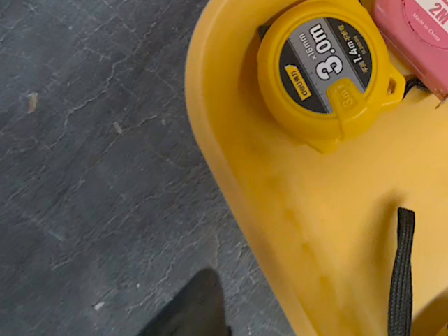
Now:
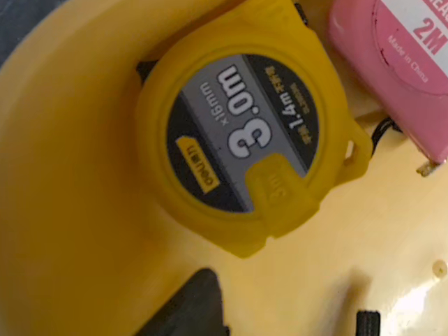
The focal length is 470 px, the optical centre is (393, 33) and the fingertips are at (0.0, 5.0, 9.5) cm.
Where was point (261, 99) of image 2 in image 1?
[336, 44]
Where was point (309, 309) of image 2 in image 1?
[362, 215]
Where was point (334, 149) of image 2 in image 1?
[382, 77]
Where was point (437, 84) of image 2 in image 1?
[446, 42]
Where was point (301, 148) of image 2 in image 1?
[361, 75]
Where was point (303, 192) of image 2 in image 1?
[363, 103]
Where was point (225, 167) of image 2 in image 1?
[315, 84]
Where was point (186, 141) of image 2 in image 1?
[291, 68]
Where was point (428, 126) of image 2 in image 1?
[441, 69]
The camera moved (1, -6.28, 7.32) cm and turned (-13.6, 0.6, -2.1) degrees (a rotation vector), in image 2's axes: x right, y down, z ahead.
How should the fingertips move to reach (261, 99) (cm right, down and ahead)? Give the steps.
Same point in image 1: (336, 44)
Lens distortion: small
With the camera's turn undone = (336, 44) rotated by (13.6, -0.6, 2.1) degrees = (331, -71)
Parallax in y = -71 − 99 = -170 px
Pixels from centre = -71 − 33 = -104 px
Depth = (focal length × move down − pixels from centre × move ahead) / parallax = (470 × (-6.28) − (-104) × 7.32) / (-170) = (-2951.6 − (-761.28)) / (-170) = -2190.32 / (-170) = 12.9 cm
Right of the camera = (x − centre x) × depth / focal length = (261 − 393) × 12.9 / 470 = -3.6 cm
Down from the camera = (y − centre y) × depth / focal length = (99 − 33) × 12.9 / 470 = 1.8 cm
From the fingertips = (right, down, depth) − fingertips = (-3.6, 1.8, 12.9) − (0.0, 5.0, 9.5) = (-3.6, -3.2, 3.4) cm
If I closed now, would that point be between the fingertips? no
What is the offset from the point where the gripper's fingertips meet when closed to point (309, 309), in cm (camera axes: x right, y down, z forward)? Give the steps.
Same point in image 1: (362, 215)
Lens distortion: small
With the camera's turn undone = (362, 215) rotated by (13.6, -0.6, 2.1) degrees = (355, 94)
Parallax in y = 94 − 309 = -215 px
Pixels from centre = 94 − 33 = 61 px
Depth = (focal length × move down − pixels from centre × move ahead) / parallax = (470 × (-6.28) − 61 × 7.32) / (-215) = (-2951.6 − 446.52) / (-215) = -3398.12 / (-215) = 15.8 cm
Right of the camera ≈ -2.8 cm
Down from the camera ≈ 8.7 cm
From the fingertips = (right, down, depth) − fingertips = (-2.8, 8.7, 15.8) − (0.0, 5.0, 9.5) = (-2.8, 3.7, 6.3) cm
If I closed now, would that point be between the fingertips? no
